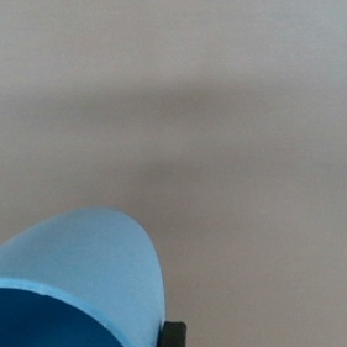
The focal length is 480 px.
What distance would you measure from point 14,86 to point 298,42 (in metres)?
0.239

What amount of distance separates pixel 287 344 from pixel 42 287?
0.356 meters

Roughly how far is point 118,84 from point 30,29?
0.087 m

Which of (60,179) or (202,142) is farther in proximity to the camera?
(60,179)

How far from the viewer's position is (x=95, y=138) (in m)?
0.411

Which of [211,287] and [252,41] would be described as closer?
[252,41]

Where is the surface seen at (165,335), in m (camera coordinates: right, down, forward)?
(-0.003, 0.050, 0.148)

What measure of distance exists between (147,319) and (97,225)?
46 mm

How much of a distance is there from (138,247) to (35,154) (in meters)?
0.272

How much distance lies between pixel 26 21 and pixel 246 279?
287mm

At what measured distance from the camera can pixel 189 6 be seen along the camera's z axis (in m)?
0.366

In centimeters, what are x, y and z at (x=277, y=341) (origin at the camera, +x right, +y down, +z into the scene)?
(9.3, 15.1, 42.6)

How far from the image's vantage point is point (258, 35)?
0.361m

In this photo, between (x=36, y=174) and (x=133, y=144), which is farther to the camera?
(x=36, y=174)

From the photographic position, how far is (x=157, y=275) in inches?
7.37

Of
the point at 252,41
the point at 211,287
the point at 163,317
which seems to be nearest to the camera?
the point at 163,317

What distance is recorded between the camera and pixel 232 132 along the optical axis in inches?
15.16

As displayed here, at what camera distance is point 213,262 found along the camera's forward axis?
0.418 m

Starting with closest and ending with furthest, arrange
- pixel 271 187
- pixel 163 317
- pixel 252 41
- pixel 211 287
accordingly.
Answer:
pixel 163 317 → pixel 252 41 → pixel 271 187 → pixel 211 287

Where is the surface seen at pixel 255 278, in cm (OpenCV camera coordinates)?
(7.1, 9.1, 41.4)

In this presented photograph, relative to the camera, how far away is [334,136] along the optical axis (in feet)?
1.211

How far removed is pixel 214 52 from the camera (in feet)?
1.219

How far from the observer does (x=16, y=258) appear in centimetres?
13.5
